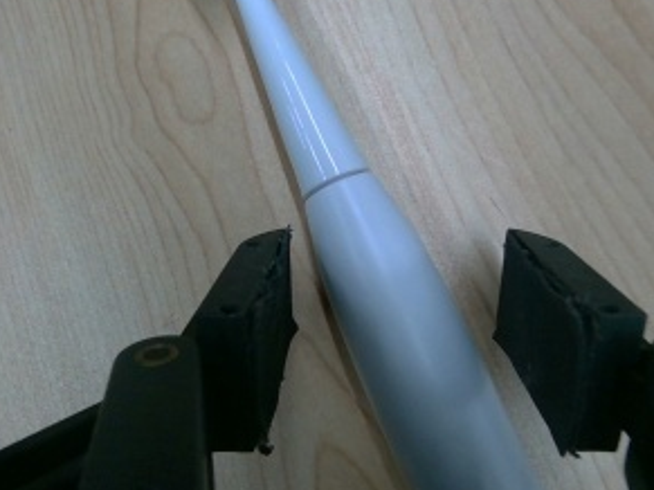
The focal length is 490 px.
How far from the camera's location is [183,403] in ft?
0.194

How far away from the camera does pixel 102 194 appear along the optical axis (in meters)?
0.126

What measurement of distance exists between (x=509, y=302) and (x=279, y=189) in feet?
0.203

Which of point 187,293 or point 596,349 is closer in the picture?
point 596,349

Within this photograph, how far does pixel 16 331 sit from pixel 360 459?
9.0 cm

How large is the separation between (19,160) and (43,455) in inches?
3.57

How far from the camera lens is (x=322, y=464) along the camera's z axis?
117 millimetres

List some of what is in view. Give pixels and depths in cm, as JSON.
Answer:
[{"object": "toothbrush", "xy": [376, 270], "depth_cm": 10.0}]

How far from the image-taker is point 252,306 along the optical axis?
73mm

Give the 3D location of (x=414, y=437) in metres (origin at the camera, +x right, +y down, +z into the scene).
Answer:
(0.017, 0.038, 0.096)

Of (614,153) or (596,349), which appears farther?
(614,153)

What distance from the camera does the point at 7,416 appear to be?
122mm

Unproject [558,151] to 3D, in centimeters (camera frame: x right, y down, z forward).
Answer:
(5.8, -2.3, 11.9)

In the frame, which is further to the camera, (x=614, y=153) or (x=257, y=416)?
(x=614, y=153)

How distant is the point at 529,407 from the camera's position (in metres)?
0.114

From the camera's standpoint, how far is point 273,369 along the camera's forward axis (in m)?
0.084

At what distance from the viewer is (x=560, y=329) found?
7.2cm

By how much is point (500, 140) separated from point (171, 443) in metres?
0.102
